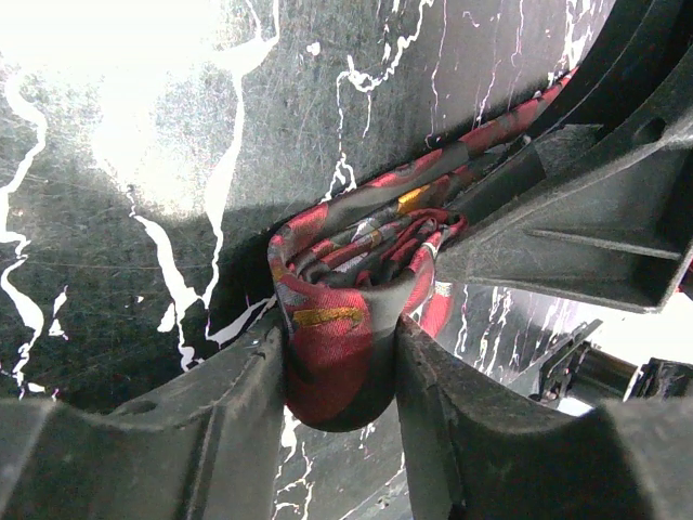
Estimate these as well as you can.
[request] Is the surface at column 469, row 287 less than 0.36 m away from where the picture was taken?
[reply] Yep.
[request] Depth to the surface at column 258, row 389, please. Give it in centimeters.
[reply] Roughly 9.4 cm.
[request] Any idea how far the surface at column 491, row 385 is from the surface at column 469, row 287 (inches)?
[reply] Roughly 6.9 in.
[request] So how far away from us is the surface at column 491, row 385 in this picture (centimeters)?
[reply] Roughly 8.7 cm.
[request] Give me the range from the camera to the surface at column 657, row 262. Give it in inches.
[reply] Roughly 6.2 in.
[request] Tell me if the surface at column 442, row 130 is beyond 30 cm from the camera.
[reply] Nope.
